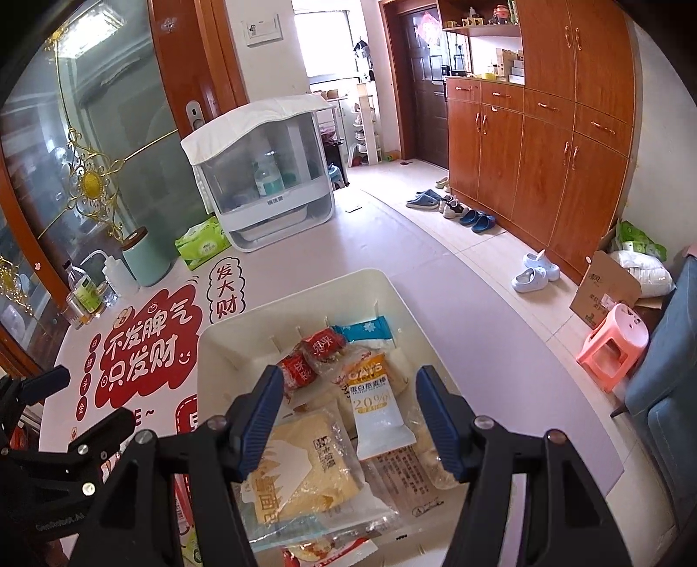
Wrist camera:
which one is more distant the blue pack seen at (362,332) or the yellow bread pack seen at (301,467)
The more distant is the blue pack.
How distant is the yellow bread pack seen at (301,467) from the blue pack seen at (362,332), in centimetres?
It's about 17.6 cm.
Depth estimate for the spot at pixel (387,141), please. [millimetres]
Its depth is about 2754 mm.
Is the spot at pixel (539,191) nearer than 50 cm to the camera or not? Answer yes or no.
No.
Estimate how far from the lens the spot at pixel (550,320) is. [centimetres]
Around 106.3 cm.
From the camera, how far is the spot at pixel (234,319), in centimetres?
The spot at pixel (234,319) sits about 29.1 cm away.
